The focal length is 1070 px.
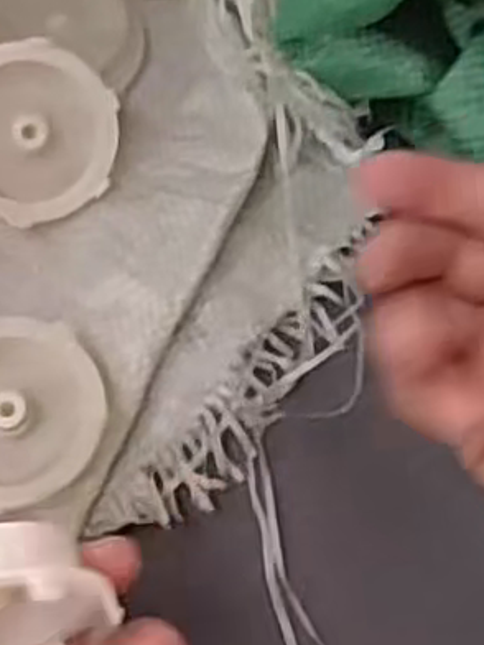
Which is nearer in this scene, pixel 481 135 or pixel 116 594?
pixel 116 594

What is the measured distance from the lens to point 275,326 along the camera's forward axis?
346 millimetres

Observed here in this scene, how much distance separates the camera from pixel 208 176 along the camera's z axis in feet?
1.184

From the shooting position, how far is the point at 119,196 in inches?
14.43

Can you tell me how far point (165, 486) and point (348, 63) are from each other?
14.4 cm

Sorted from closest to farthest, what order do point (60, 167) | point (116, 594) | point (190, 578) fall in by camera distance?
point (116, 594) < point (190, 578) < point (60, 167)

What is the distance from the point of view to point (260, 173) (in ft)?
1.173

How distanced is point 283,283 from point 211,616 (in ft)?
0.346

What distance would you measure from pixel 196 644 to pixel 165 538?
3.2 centimetres

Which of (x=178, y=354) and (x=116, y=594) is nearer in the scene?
(x=116, y=594)

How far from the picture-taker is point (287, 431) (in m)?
0.331

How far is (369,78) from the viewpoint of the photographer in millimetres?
340

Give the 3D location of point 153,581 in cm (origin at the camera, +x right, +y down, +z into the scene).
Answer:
(-2.7, 7.8, 32.5)

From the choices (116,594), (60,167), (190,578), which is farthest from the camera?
(60,167)

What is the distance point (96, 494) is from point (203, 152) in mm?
122

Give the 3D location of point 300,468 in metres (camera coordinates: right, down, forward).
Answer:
(0.018, 0.044, 0.329)

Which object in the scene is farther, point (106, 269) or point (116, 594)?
point (106, 269)

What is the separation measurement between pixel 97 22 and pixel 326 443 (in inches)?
6.48

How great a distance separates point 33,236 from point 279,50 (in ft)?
0.341

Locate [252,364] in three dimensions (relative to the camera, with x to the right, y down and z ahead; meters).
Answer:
(0.003, 0.013, 0.340)

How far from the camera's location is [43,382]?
0.331 meters

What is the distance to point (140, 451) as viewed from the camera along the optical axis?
332 millimetres

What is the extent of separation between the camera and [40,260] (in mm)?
361
